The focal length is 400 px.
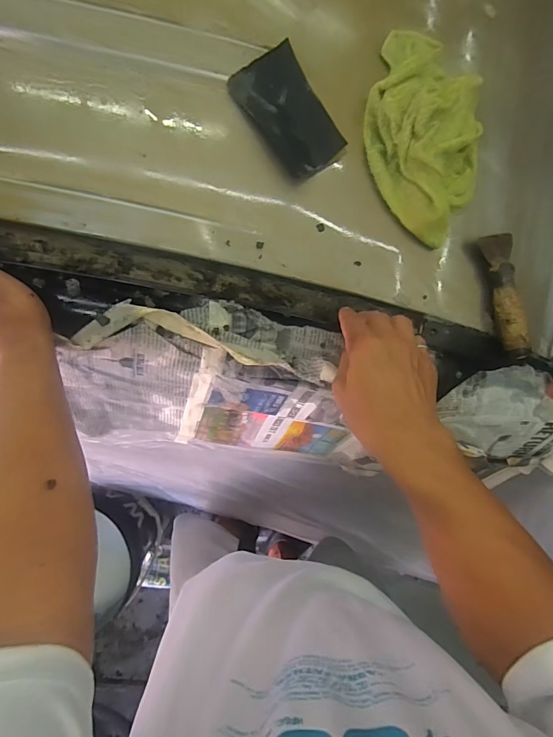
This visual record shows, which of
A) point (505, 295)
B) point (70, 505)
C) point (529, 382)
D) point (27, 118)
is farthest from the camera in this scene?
point (529, 382)

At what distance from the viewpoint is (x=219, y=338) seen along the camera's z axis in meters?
0.380

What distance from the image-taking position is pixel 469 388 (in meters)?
0.454

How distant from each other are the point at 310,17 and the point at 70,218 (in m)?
0.303

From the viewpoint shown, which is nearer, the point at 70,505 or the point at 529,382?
the point at 70,505

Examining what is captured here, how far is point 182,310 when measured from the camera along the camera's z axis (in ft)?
1.218

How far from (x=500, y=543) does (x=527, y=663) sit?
81 mm

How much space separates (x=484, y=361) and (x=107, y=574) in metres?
0.890

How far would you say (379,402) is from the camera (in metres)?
0.317

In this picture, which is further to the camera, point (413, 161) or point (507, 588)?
point (413, 161)

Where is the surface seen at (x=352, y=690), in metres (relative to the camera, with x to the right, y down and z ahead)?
(0.053, 0.224, 0.278)

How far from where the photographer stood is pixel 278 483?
748mm

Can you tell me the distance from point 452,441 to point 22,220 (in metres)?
0.413

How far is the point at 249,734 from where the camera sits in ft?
0.838

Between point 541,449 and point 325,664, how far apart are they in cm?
42.9

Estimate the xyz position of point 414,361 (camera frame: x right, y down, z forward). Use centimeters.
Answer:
(11.4, -0.5, 32.9)

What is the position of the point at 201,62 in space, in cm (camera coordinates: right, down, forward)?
(-6.9, -28.3, 36.9)

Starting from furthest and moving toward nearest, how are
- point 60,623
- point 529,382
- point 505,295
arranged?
1. point 529,382
2. point 505,295
3. point 60,623

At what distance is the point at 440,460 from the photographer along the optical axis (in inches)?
11.86

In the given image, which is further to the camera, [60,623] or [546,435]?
[546,435]

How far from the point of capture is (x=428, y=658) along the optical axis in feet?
1.017

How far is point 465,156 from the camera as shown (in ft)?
1.387

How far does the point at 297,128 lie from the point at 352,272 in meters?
0.147
